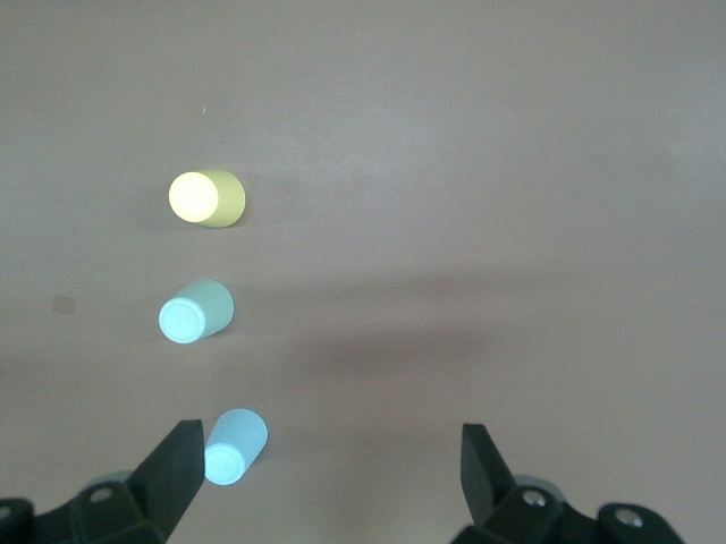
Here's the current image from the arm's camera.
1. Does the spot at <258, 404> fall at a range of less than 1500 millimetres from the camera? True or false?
True
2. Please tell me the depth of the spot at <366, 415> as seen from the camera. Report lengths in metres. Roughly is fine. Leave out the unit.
0.62
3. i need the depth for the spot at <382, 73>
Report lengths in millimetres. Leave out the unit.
552
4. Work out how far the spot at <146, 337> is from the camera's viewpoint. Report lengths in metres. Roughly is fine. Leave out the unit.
0.60
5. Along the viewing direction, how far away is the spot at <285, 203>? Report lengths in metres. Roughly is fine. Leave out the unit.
0.58
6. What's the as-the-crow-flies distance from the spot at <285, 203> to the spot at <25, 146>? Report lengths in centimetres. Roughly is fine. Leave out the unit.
35
